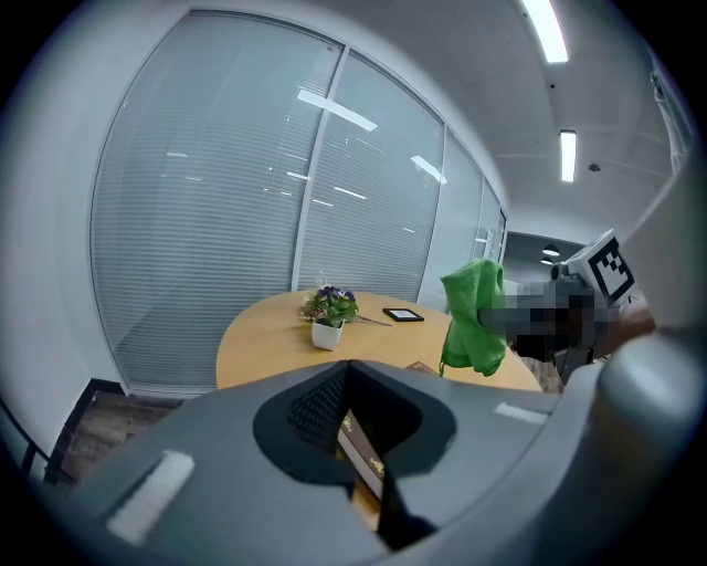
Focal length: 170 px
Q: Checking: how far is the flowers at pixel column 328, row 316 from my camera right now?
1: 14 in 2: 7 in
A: 1
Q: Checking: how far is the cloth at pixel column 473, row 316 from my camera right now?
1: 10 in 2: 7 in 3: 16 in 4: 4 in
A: 2
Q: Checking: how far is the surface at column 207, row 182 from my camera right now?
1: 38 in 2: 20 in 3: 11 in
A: 2
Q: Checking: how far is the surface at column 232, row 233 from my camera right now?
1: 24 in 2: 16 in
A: 1
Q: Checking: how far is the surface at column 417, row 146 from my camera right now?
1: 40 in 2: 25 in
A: 1
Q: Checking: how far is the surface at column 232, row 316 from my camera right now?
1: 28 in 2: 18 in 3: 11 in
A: 1
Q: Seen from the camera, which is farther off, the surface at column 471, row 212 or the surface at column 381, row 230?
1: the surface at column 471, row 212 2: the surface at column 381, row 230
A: 1
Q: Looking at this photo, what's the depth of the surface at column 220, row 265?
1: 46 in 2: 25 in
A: 2
